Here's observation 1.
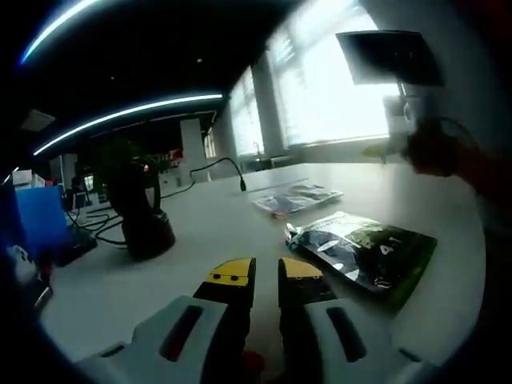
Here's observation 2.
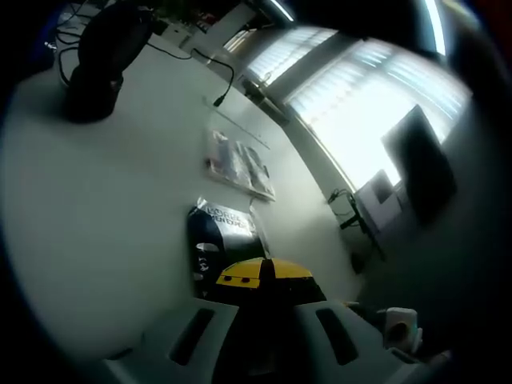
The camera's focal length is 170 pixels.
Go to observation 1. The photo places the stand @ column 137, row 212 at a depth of 204mm.
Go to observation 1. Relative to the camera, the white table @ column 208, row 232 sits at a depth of 316mm.
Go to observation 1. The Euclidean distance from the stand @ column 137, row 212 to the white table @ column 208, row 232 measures 147mm.
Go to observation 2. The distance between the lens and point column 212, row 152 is 309mm.
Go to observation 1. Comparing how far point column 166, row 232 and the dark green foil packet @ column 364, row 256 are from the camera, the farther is point column 166, row 232.
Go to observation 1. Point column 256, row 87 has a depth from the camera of 2625mm.
